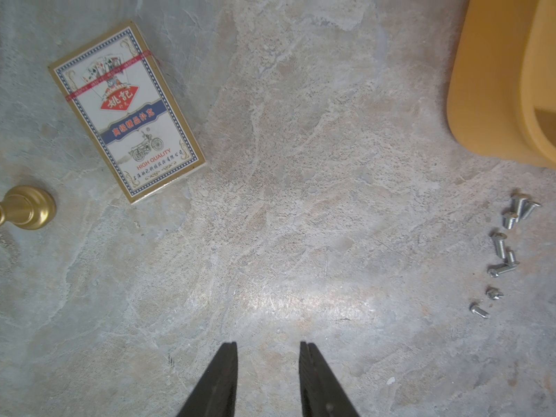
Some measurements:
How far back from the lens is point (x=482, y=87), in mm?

150 millimetres.

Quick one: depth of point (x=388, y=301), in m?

0.207 metres.

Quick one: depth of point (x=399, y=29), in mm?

173 millimetres.

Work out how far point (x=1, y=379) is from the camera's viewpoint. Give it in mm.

177 millimetres.

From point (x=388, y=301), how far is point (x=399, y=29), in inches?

7.9 inches.

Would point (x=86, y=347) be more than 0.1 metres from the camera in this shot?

Yes.

